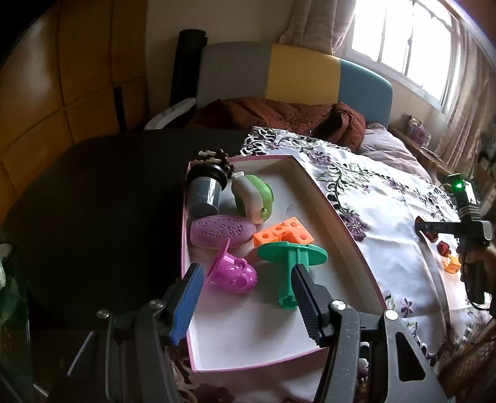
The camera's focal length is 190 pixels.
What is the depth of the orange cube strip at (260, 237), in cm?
20.8
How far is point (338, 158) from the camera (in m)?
0.414
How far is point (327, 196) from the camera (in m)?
0.308
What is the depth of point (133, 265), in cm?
18.8
